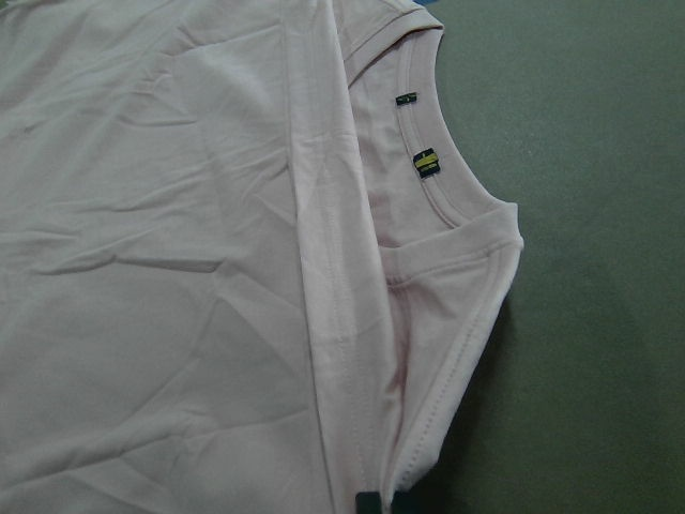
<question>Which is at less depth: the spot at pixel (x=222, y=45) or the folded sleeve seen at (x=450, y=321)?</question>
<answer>folded sleeve seen at (x=450, y=321)</answer>
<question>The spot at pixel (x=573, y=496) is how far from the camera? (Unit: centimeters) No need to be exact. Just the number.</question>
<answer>19</answer>
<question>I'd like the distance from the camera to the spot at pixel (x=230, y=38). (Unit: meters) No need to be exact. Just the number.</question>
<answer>0.36</answer>
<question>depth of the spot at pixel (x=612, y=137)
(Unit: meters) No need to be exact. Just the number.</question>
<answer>0.25</answer>
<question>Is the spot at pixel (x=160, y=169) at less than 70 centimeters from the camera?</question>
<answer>Yep.</answer>
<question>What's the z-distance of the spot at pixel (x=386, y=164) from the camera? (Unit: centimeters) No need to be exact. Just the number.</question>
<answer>28</answer>
